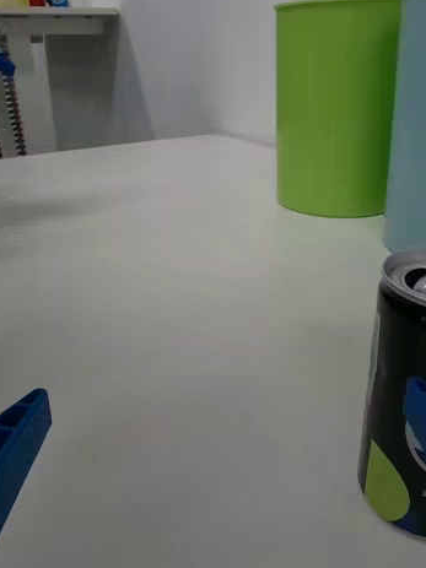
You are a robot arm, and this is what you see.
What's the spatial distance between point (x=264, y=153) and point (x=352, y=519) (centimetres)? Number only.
76.3

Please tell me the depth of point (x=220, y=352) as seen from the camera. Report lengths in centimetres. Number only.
31.4

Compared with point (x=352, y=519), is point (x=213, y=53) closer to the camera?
No

